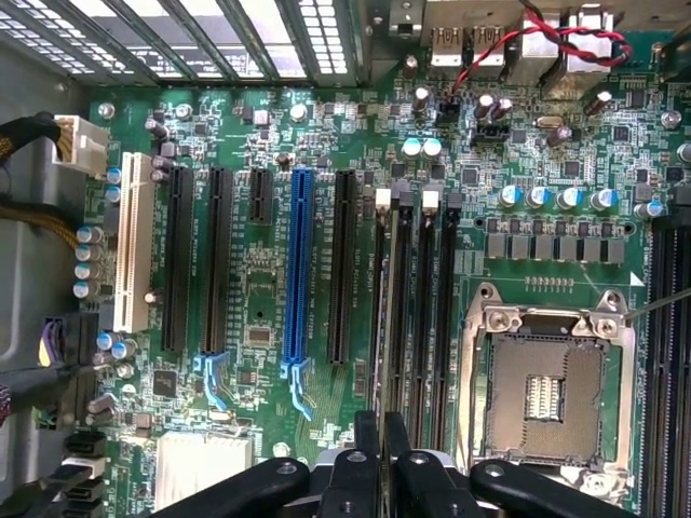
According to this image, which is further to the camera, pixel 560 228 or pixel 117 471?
pixel 117 471

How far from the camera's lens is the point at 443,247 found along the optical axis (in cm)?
19.7

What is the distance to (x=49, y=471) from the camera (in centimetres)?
21.3

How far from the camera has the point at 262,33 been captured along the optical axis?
0.545ft

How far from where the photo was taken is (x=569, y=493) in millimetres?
84

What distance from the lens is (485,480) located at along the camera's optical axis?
0.294 feet

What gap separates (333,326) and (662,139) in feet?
0.57

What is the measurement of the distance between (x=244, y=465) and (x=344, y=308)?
0.09 metres

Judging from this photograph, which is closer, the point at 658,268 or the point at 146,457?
the point at 658,268

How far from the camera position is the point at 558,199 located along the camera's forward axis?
0.19 m

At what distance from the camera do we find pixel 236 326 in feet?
0.69

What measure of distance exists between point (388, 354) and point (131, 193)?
0.14 meters

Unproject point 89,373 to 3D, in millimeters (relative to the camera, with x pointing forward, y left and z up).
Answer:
(209, 127, -55)

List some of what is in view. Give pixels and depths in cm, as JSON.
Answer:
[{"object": "bare processor socket", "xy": [545, 393], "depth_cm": 19.4}]

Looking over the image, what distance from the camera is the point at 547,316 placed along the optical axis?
0.20m

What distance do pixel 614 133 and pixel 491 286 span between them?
0.295 feet

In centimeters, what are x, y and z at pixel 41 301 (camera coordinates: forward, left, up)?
(20.2, 14.5, -1.8)
